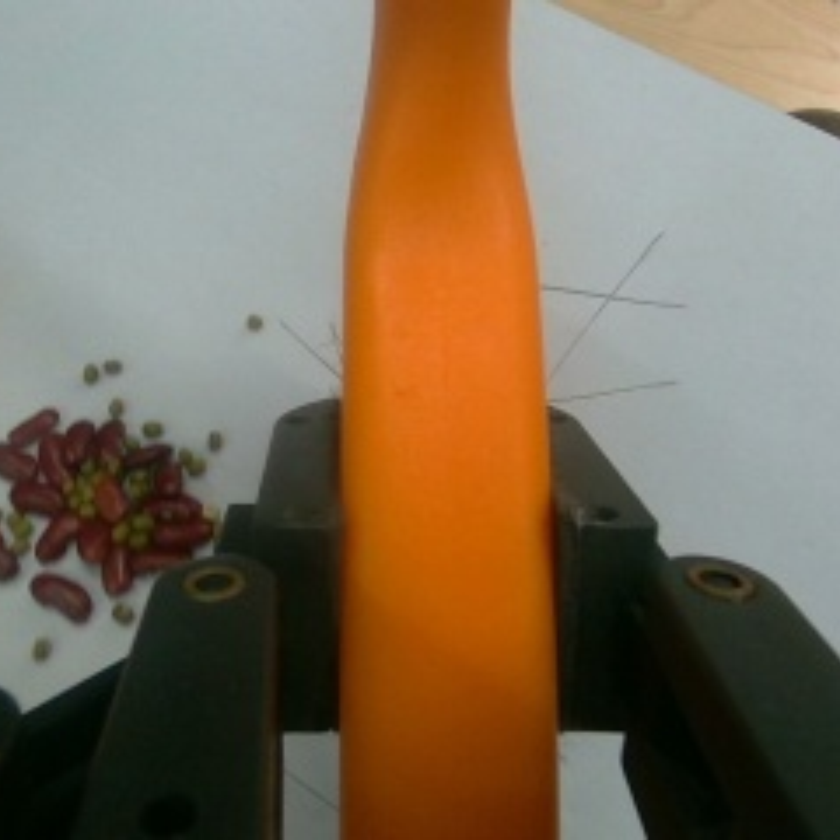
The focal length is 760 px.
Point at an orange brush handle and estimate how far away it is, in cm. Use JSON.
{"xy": [449, 701], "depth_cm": 7.5}
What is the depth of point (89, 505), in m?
0.193
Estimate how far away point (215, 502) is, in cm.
19.8
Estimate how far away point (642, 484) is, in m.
0.200
